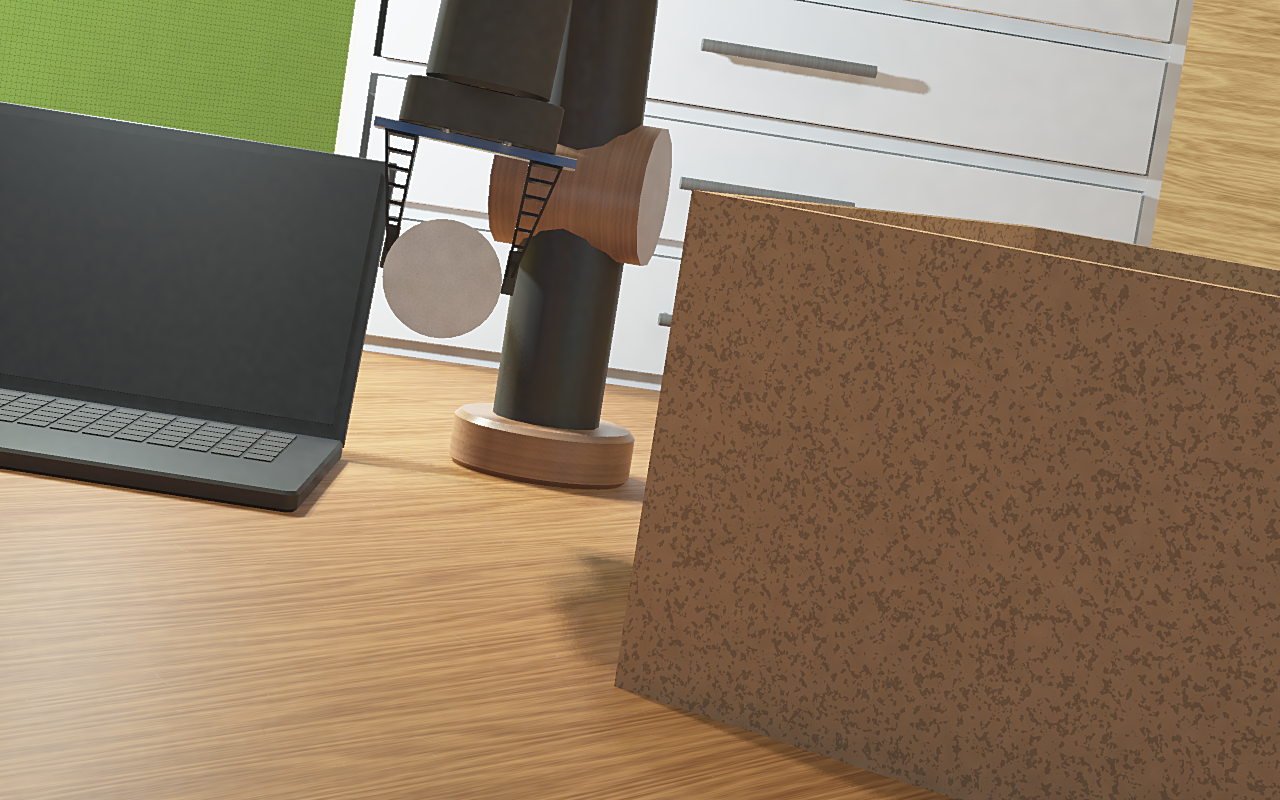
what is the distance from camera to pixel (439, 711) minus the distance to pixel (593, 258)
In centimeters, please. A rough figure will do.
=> About -62 cm
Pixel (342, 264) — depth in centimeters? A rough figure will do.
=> About 168 cm
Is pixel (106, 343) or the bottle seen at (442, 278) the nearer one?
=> The bottle seen at (442, 278)
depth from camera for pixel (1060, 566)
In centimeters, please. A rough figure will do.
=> About 101 cm
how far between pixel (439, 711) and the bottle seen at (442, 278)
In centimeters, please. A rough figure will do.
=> About 31 cm
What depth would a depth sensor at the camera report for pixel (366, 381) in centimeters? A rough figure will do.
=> About 204 cm
